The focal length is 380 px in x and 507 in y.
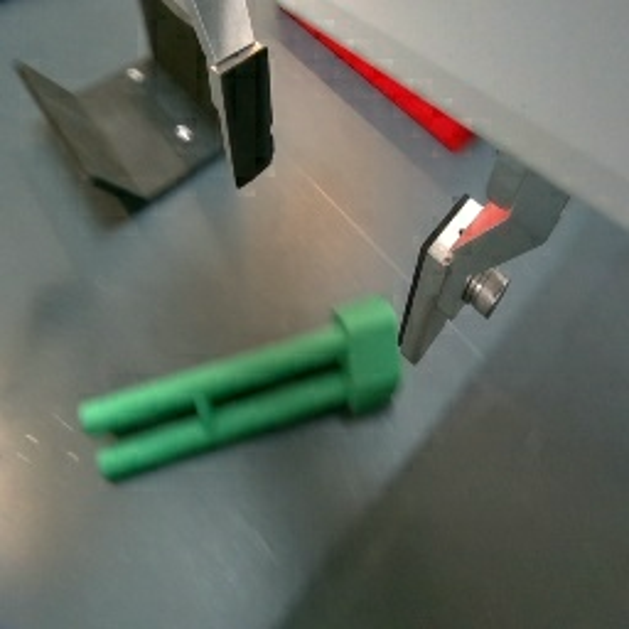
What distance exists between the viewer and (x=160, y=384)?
0.18m

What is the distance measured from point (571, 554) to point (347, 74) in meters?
0.31

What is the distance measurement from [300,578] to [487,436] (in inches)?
4.35

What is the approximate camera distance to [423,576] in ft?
0.56

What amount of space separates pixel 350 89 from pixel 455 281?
10.43 inches

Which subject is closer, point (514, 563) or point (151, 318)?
point (514, 563)

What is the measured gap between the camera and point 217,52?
5.69 inches

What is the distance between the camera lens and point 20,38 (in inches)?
13.89

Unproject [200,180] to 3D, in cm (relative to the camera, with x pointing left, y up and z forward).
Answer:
(7.8, 7.3, 27.8)

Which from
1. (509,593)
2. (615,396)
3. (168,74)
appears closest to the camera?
(509,593)

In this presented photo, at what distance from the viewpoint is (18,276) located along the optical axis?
0.24 meters

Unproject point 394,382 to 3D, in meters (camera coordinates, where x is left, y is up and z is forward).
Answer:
(-0.044, -0.025, 0.192)

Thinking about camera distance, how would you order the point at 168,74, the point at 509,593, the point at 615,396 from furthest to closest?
the point at 168,74 → the point at 615,396 → the point at 509,593

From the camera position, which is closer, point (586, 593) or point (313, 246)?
point (586, 593)

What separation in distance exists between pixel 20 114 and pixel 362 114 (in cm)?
27.7

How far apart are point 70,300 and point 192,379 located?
10.9 centimetres

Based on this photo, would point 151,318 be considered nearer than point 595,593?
No

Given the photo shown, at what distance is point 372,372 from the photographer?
18.8 centimetres

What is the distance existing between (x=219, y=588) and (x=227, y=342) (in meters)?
0.10

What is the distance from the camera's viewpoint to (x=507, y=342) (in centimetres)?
22.6

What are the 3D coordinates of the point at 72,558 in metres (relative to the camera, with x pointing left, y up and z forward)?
(0.106, -0.083, 0.171)

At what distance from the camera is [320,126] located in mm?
309

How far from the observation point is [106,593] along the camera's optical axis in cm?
16.5
